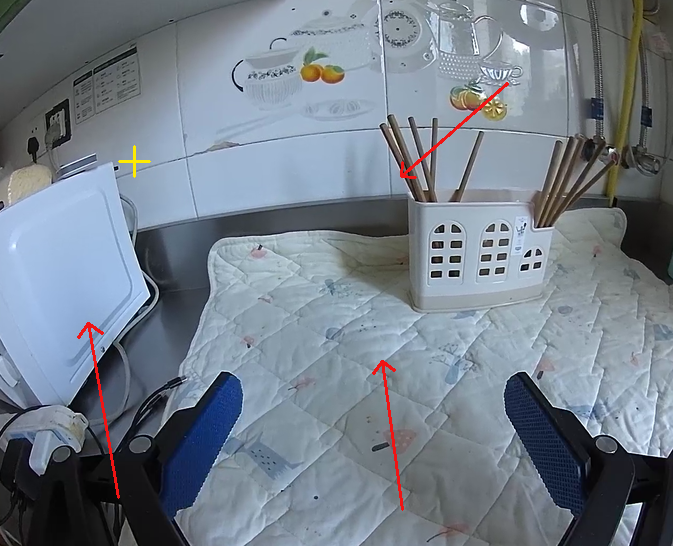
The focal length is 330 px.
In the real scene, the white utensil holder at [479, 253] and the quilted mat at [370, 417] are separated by 228 millimeters, point to point.
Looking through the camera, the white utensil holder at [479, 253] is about 362 millimeters away.
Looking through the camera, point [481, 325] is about 363 millimeters away.
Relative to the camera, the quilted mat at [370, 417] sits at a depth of 266 millimeters.
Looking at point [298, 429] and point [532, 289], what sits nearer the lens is point [298, 429].
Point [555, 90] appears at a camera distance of 404 millimeters.
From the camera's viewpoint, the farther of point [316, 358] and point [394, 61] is point [394, 61].
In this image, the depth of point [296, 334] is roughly 389 millimeters.
